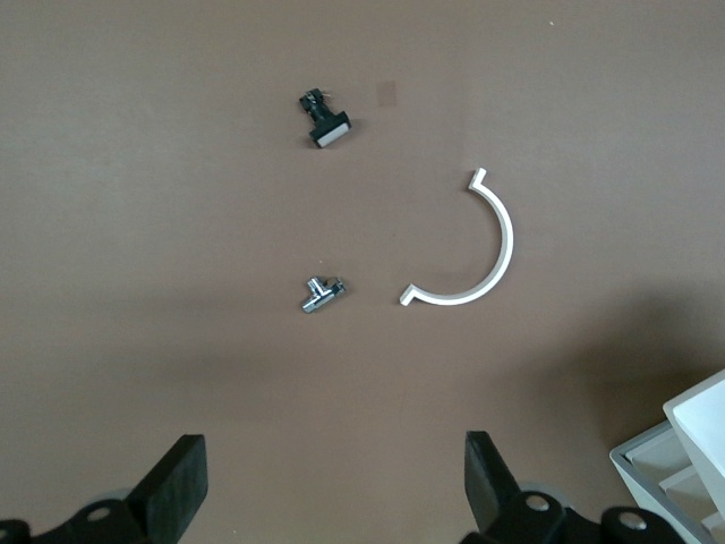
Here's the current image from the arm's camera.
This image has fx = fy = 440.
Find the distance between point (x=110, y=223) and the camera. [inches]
22.2
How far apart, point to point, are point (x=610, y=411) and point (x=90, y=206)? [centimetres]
74.2
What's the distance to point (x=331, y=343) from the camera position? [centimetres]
58.4
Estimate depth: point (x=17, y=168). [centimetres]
55.3
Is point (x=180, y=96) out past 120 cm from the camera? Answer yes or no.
no
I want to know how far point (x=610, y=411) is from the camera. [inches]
23.4
